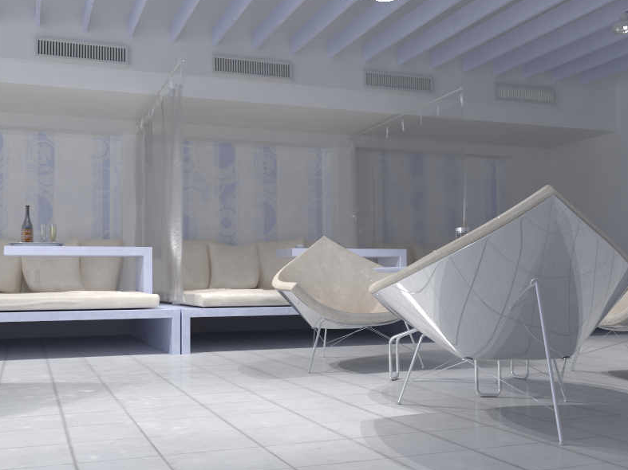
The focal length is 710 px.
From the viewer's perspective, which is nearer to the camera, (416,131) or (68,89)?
(68,89)

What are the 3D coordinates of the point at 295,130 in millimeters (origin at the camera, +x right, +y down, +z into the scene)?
(-187, -1057, 7143)

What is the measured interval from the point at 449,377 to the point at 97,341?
3.28m

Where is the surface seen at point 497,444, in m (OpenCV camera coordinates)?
(0.53, 0.61, 2.06)

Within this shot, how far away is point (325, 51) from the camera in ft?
20.7

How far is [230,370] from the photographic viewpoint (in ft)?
12.4

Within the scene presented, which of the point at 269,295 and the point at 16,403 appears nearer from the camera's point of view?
the point at 16,403

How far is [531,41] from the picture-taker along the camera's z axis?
6469mm

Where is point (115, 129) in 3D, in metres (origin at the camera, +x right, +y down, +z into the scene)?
(-1.85, -0.99, 6.52)

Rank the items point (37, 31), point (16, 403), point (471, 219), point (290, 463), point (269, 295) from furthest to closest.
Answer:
point (471, 219)
point (37, 31)
point (269, 295)
point (16, 403)
point (290, 463)

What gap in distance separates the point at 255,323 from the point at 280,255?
1126 mm

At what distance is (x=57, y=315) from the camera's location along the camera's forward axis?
4333 millimetres

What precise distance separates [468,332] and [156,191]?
3661 millimetres

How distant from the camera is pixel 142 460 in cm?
187

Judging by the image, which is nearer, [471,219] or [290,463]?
[290,463]

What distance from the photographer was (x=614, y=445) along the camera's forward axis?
2.06m

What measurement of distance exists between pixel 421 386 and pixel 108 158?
4488 millimetres

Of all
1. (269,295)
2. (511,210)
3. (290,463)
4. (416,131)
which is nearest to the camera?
(290,463)

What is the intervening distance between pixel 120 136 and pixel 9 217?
1.28 meters

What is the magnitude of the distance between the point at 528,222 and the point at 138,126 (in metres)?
4.76

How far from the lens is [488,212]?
8294mm

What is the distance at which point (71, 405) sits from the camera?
2.71 meters

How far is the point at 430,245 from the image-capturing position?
599 centimetres
